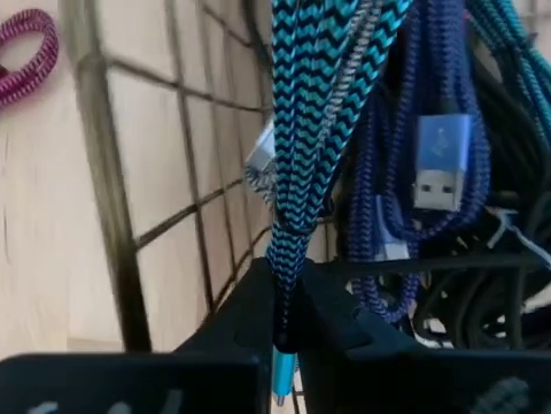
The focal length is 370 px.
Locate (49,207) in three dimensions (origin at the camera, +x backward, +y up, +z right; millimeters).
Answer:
(-171, 0, -109)

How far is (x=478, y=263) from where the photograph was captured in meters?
0.134

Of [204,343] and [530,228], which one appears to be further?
[530,228]

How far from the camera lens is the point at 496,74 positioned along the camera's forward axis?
17.1 cm

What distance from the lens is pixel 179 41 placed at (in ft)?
0.542

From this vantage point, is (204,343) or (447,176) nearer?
(204,343)

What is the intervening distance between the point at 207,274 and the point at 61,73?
11.6 cm

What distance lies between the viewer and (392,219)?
0.126m

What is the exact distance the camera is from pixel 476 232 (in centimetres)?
14.0

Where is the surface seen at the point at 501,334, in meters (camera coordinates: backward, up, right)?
(-0.158, -0.052, 0.091)

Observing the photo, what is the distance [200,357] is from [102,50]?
0.168 meters

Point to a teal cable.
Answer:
(313,127)

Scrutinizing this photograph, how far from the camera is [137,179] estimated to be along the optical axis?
17.4 centimetres

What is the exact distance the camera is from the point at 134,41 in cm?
16.3

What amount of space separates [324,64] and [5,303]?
0.647 feet

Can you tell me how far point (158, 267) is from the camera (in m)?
0.182

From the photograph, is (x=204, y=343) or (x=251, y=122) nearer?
(x=204, y=343)

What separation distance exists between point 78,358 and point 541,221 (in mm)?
161
